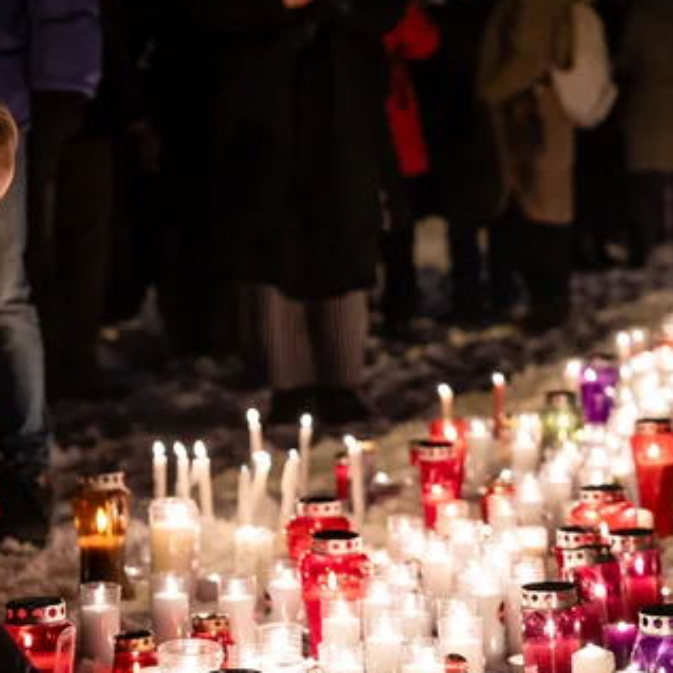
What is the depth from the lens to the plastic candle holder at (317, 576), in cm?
431.6
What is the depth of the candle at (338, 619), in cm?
397.5
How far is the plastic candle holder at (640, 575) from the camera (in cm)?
425.8
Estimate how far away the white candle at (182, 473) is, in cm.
546.5
